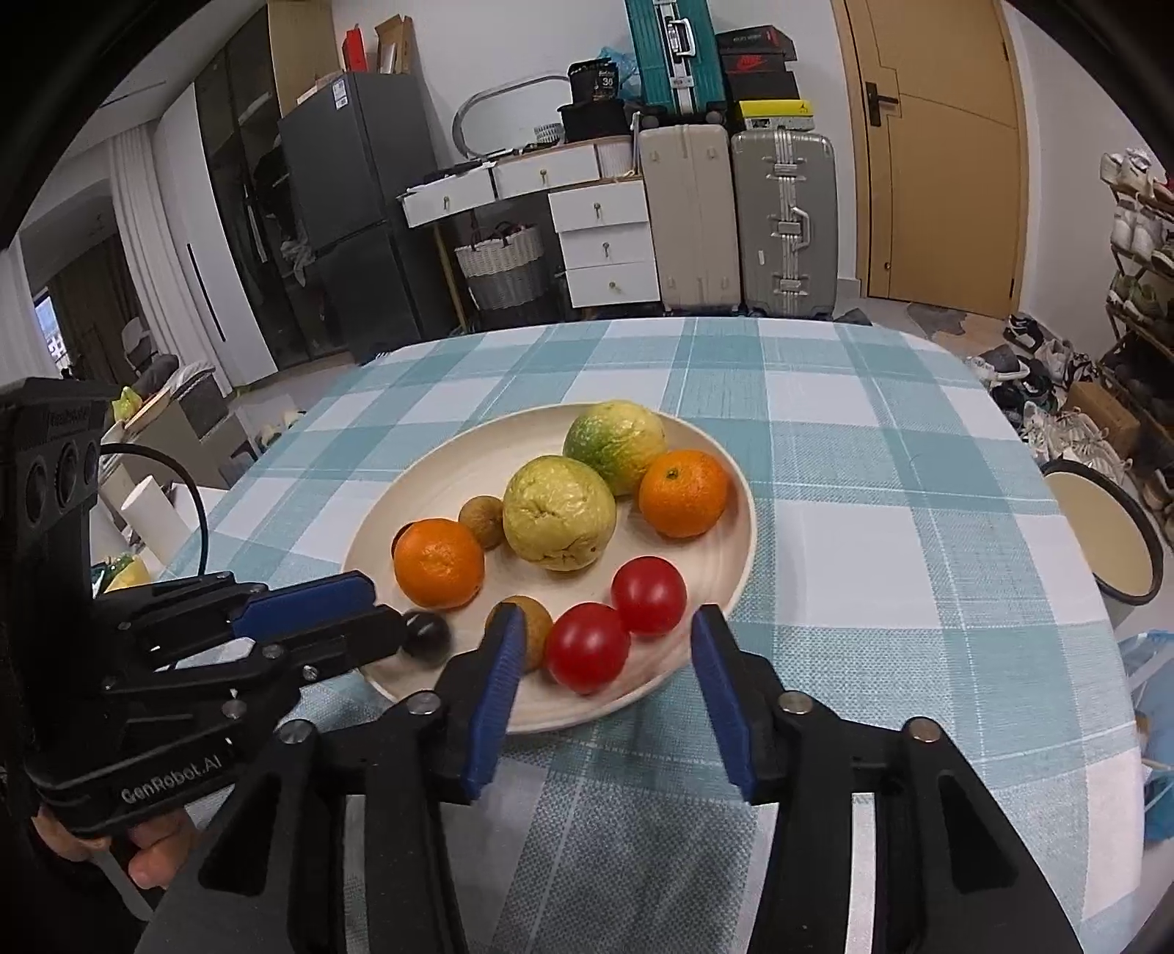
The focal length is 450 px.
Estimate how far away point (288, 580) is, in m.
0.236
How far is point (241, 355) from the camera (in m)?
2.201
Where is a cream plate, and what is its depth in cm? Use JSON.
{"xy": [478, 461], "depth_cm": 26.6}
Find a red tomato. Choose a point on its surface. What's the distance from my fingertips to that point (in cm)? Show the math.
Where the fingertips would meet: at (611, 631), depth ≈ 12.9 cm
Red tomato: at (588, 643), depth ≈ 14.3 cm
Ahead = object depth − fingertip depth = 14.3 − 12.9 = 1.4 cm
Right of the fingertips ≈ -0.7 cm
Down from the fingertips ≈ 0.8 cm
Total distance = √(ahead² + right² + down²) = √(1.4² + (-0.7)² + 0.8²) = 1.8 cm
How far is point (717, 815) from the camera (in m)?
0.119
